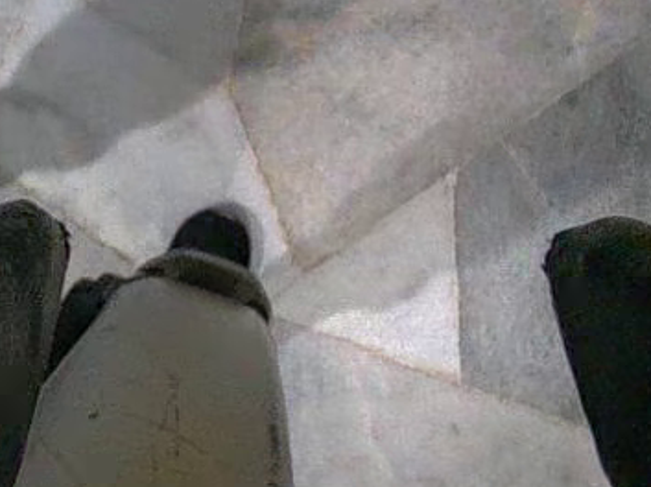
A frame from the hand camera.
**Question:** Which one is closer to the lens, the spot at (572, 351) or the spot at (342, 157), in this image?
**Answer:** The spot at (572, 351), by the look of it.

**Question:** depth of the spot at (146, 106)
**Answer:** 591 mm.

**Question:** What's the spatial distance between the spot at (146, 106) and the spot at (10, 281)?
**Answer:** roughly 539 mm

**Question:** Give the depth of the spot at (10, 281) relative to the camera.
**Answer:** Maybe 77 mm.

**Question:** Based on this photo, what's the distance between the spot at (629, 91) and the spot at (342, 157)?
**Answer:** Roughly 236 mm.

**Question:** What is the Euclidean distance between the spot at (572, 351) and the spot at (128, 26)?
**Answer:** approx 550 mm

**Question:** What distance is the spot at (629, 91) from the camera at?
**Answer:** 624 mm.

